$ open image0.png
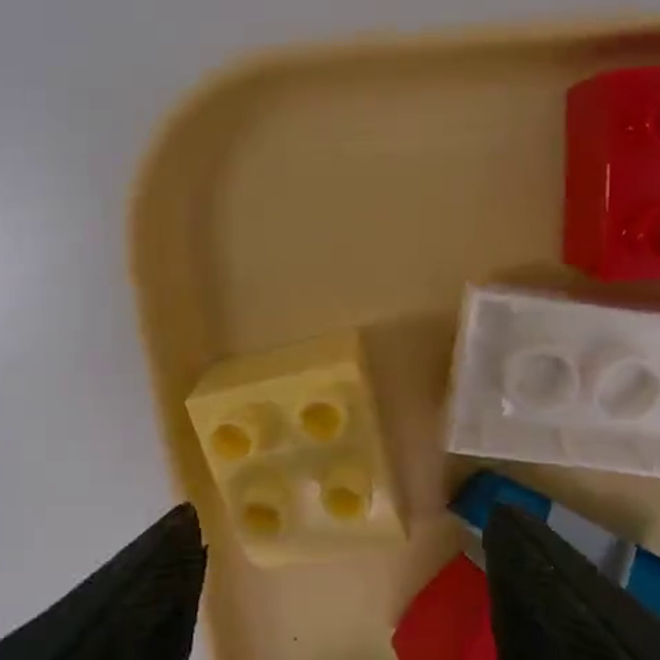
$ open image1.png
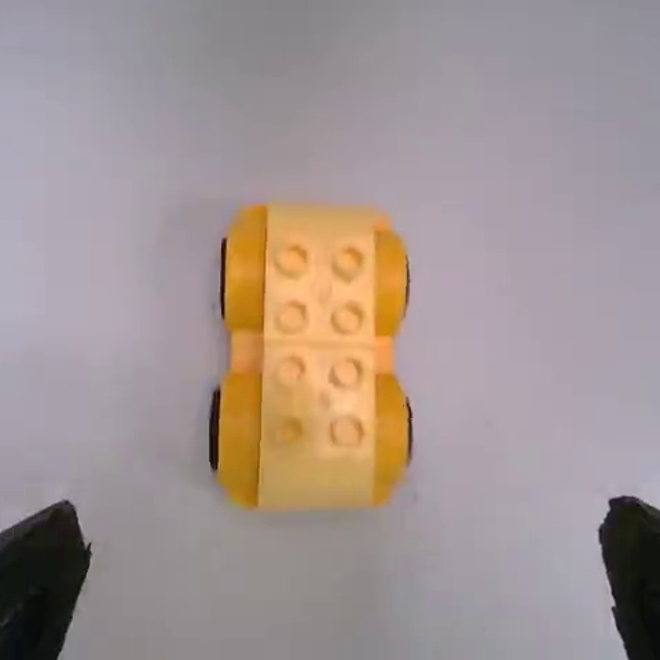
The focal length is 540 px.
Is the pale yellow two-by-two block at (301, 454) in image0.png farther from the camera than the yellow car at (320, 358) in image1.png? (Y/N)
N
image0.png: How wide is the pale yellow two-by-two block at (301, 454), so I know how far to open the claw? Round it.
3 cm
